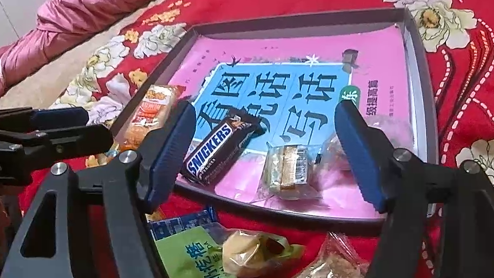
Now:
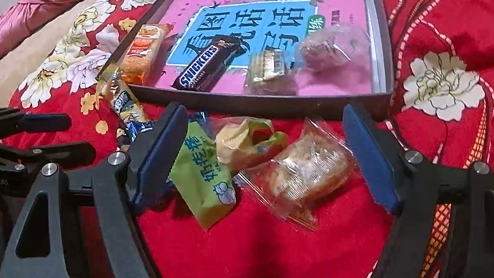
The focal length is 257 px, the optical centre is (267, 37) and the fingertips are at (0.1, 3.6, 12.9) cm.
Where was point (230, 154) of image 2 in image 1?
[236, 269]
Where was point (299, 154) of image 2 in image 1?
out of view
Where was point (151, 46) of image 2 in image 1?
[159, 115]
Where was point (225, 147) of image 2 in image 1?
[232, 262]
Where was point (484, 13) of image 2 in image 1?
out of view
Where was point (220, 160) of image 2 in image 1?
[226, 271]
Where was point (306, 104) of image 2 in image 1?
[330, 223]
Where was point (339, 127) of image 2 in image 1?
[362, 247]
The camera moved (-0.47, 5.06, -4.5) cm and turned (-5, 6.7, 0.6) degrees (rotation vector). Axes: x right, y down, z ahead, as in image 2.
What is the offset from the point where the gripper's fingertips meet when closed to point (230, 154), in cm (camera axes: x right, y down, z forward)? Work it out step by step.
In image 1: (236, 269)
Lens distortion: too large to triangulate
Depth ~ 16.1 cm
Right of the camera ~ -2.5 cm
Down from the camera ~ 8.0 cm
From the fingertips = (right, down, depth) - fingertips = (-2.5, 8.0, 16.1) - (0.1, 3.6, 12.9) = (-2.6, 4.4, 3.2) cm
Between the fingers? no
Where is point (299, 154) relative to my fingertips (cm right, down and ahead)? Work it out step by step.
In image 1: out of view, so can't triangulate
Depth ~ 14.7 cm
Right of the camera ~ 2.0 cm
Down from the camera ~ 7.3 cm
From the fingertips = (right, down, depth) - fingertips = (2.0, 7.3, 14.7) - (0.1, 3.6, 12.9) = (1.9, 3.7, 1.8) cm
Between the fingers? no
